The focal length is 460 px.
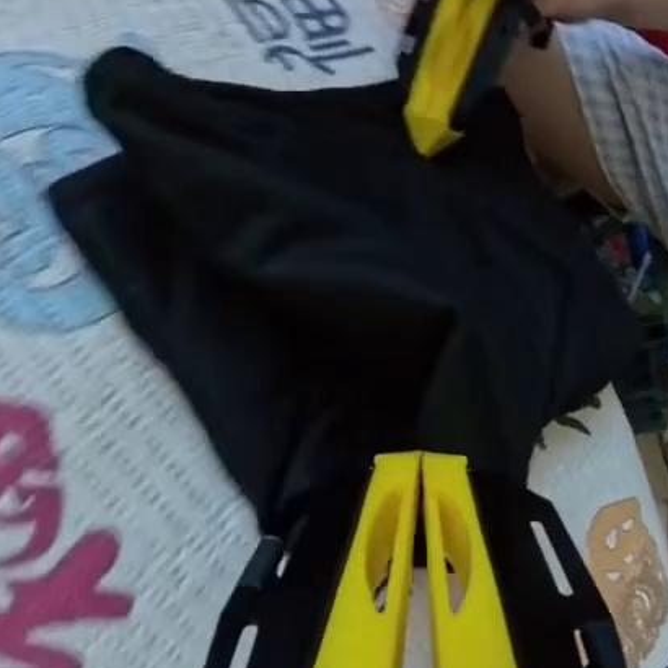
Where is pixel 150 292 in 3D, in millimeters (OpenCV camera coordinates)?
(-78, -20, 192)

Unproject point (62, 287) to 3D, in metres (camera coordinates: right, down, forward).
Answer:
(-0.114, -0.024, 0.181)

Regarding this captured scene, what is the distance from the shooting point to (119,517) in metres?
0.166

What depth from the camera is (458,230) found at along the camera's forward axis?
0.899 feet

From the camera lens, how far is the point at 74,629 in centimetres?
14.4

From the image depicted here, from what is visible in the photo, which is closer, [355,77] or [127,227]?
[127,227]

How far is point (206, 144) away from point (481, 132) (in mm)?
210

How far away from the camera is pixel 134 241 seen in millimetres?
194

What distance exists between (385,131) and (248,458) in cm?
20.5

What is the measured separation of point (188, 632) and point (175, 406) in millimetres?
96

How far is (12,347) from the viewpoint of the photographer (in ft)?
0.543

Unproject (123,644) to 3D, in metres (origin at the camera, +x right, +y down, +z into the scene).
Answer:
(-0.093, 0.118, 0.150)

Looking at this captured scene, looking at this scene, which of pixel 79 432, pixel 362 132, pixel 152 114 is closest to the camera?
pixel 79 432

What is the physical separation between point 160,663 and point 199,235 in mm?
182

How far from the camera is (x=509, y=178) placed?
319 mm

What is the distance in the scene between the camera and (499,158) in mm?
326

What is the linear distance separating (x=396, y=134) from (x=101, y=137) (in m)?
0.167

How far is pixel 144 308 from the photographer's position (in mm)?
190

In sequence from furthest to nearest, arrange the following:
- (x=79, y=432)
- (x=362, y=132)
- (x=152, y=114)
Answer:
(x=362, y=132) → (x=152, y=114) → (x=79, y=432)

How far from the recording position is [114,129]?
0.203 meters

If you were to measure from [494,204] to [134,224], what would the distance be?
22.1 centimetres

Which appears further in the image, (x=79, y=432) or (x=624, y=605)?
(x=624, y=605)

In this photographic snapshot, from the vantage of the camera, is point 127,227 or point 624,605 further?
point 624,605
